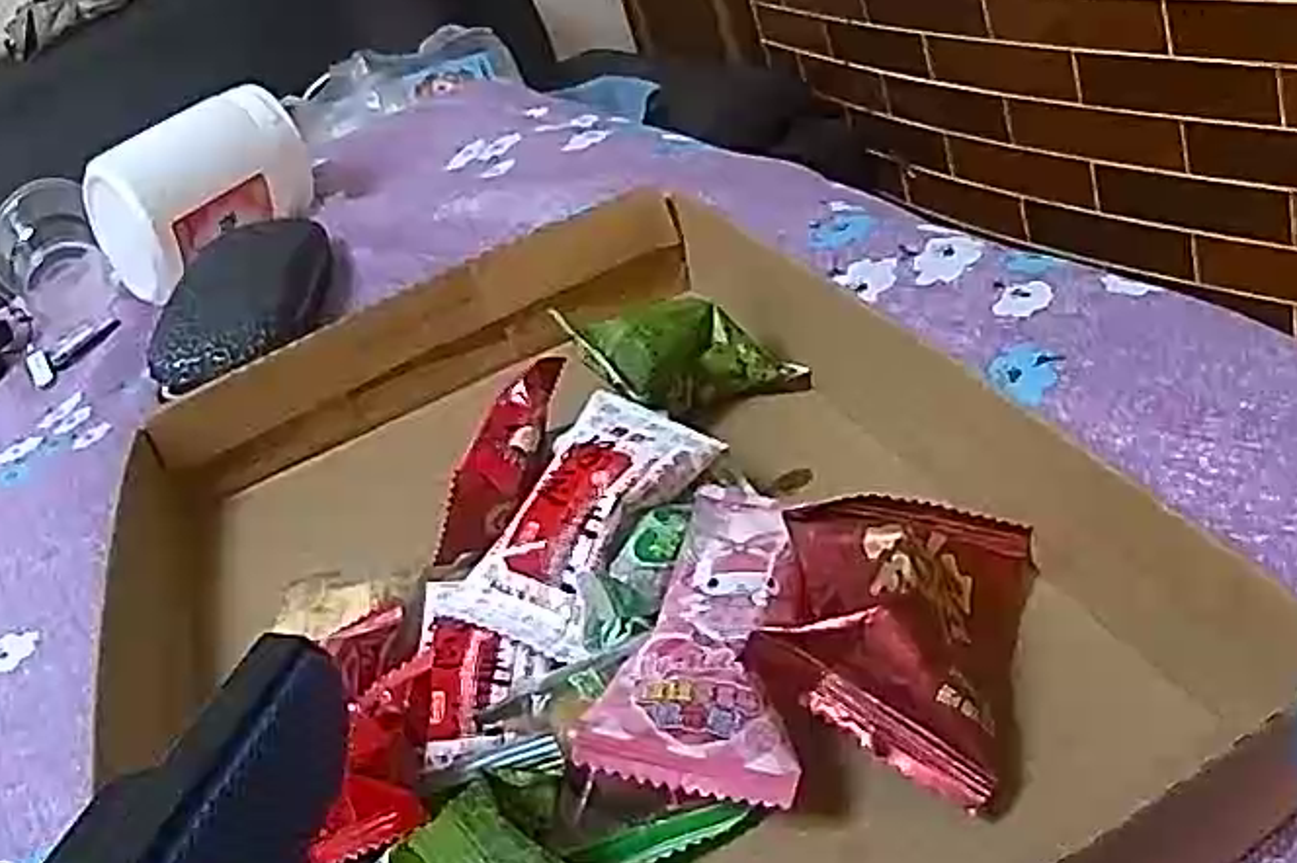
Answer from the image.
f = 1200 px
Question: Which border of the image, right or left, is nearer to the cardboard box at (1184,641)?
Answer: right

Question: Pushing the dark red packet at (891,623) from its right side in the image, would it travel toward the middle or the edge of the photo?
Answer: the middle

